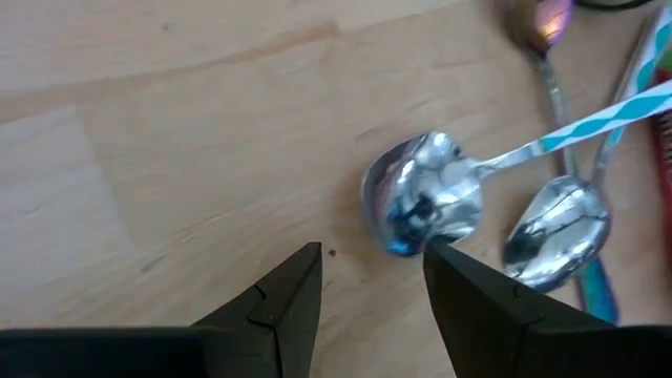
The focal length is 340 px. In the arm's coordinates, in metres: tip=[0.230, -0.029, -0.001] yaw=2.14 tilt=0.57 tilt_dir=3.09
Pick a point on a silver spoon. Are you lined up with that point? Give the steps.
Silver spoon: at (421, 184)
Where the gripper would land: (358, 249)
Gap right in the image ≈ 0.013 m
Gap up in the image ≈ 0.021 m
Image right, in the arm's axes = (cos(yaw), sin(yaw)) = (cos(2.14), sin(2.14)) = (-0.539, 0.842)
Image up, in the arm's axes = (-sin(yaw), cos(yaw)) = (-0.842, -0.539)
Move = gap right × image right + gap up × image up = 0.013 × (-0.539, 0.842) + 0.021 × (-0.842, -0.539) = (-0.025, 0.000) m
Goal = tip + move = (0.230, -0.029) + (-0.025, 0.000) = (0.205, -0.029) m
Distance to move = √((-0.025)² + 0.000²) = 0.025 m
Lined up (within 0.02 m)? 0.025 ≥ 0.02, so no
